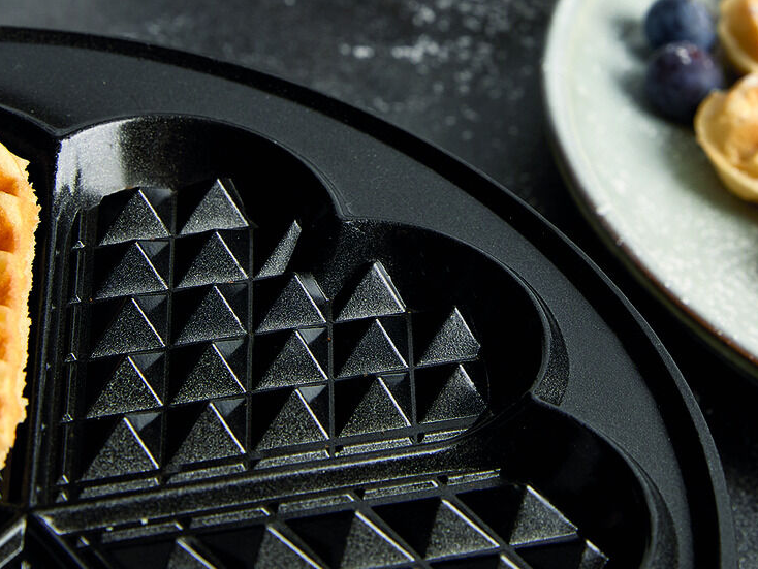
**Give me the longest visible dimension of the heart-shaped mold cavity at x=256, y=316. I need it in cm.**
9.4

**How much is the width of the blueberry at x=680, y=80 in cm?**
1.5

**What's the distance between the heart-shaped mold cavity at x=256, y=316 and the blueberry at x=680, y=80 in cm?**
13.1

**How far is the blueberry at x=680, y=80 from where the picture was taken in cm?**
47.5

